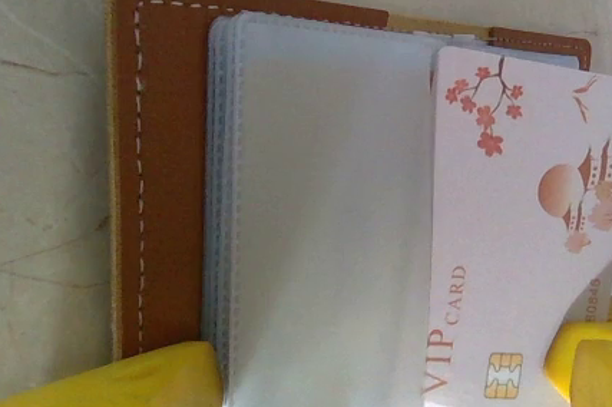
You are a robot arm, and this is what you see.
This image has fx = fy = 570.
1. Give the lateral move that would center the gripper on the card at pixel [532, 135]. [millimetres]
33 right
2. Determine the vertical component, in the gripper camera image, of the card's offset from the gripper's pointing line. [millimetres]
20 up
3. camera to the card distance pls
[millimetres]
131
